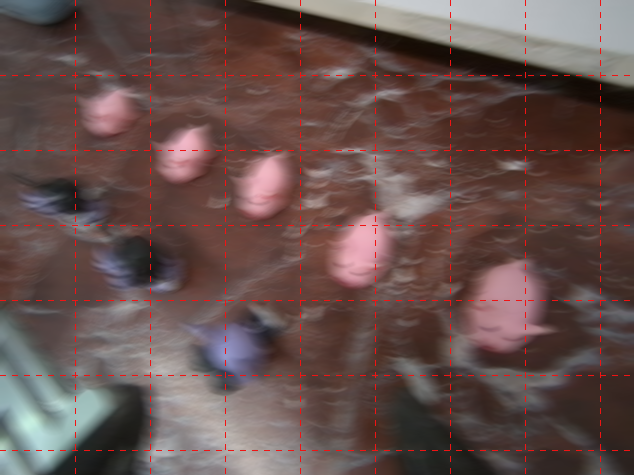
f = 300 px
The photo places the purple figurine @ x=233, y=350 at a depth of 176 mm.
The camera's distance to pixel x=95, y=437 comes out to 64 mm.
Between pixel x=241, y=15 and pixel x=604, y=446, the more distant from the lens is pixel x=241, y=15.
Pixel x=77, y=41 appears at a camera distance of 338 mm.
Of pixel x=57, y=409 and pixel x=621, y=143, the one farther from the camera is pixel x=621, y=143.
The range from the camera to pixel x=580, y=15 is 197 mm.
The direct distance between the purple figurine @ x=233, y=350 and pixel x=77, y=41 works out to 434 mm.
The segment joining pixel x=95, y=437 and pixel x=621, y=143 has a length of 329 mm.
